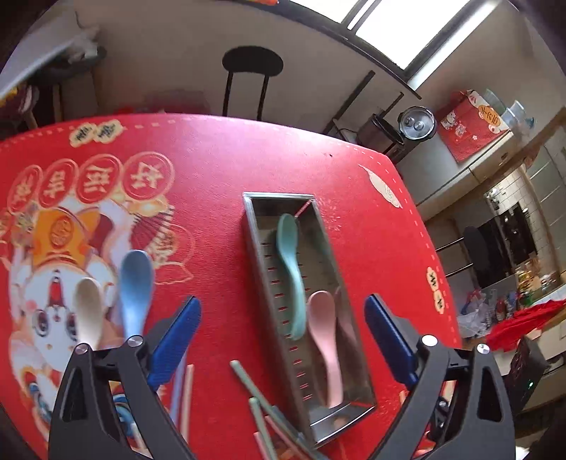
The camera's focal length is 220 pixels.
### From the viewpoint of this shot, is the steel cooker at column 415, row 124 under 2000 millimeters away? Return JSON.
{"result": true}

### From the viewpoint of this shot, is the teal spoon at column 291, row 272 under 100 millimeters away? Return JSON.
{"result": false}

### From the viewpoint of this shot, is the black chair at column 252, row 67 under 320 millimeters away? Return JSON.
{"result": false}

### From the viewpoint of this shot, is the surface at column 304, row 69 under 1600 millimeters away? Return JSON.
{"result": true}

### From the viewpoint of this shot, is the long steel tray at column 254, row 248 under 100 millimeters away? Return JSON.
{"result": false}

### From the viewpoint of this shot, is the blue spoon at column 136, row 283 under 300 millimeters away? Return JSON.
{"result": true}

